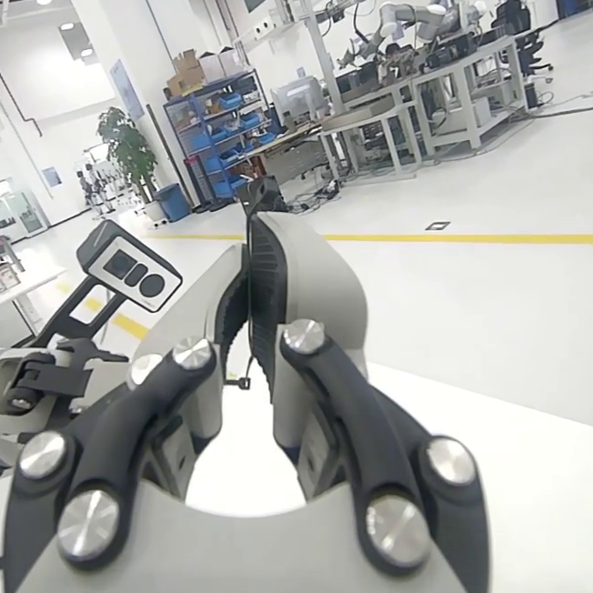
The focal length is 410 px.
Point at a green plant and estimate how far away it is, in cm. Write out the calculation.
Pixel: (128, 149)
Edge pixels: (101, 114), (156, 188)
Span in the image = sqrt((156 - 101)^2 + (188 - 114)^2) = 92 px
Real span ≈ 124.5 cm
Distance = focal length * real span / span in the image = 410 * 124.5 / 92 = 554.8 cm
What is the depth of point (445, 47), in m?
3.673
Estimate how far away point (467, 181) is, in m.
3.099
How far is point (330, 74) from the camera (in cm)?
430.2
